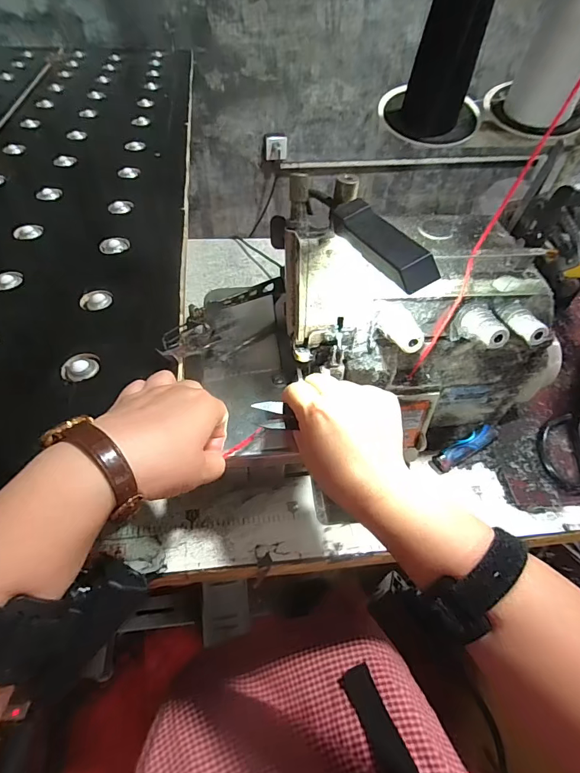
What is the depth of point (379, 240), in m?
0.242
